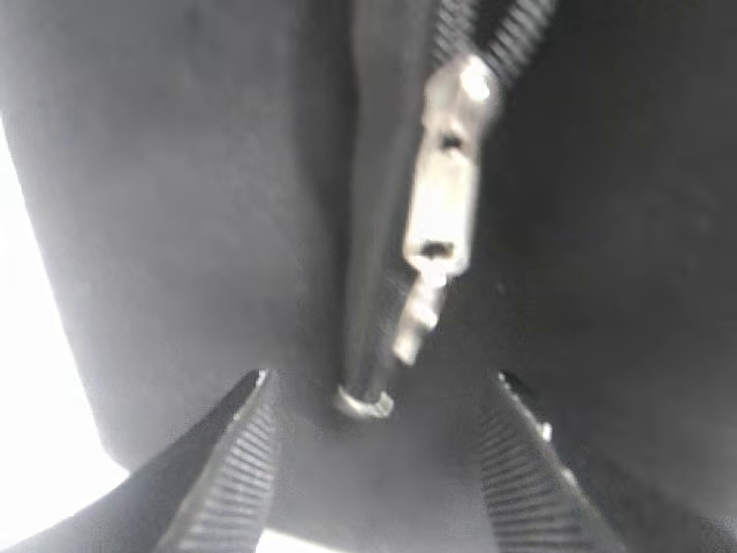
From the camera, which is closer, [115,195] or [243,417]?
[243,417]

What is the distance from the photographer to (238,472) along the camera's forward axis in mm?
89

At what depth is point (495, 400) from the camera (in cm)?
10.6

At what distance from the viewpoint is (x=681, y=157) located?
106 mm

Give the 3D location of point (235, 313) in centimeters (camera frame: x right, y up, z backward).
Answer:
(-3.7, -1.4, -15.3)

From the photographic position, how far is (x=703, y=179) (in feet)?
0.348

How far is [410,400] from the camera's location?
5.75 inches

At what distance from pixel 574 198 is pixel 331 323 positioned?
0.067 metres

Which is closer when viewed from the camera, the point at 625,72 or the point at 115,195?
the point at 625,72

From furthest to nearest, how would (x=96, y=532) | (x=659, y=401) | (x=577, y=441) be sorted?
(x=659, y=401) > (x=577, y=441) > (x=96, y=532)

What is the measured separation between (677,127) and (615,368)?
52 mm

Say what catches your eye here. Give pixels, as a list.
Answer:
- zipper (443, 206)

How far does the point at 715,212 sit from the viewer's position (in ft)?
0.351

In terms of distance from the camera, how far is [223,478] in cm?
8.2

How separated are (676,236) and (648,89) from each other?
0.095 feet

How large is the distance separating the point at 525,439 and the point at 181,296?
10.2cm

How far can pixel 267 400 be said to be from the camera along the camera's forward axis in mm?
105

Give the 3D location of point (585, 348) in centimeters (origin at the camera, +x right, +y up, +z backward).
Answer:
(4.7, -1.9, -12.6)
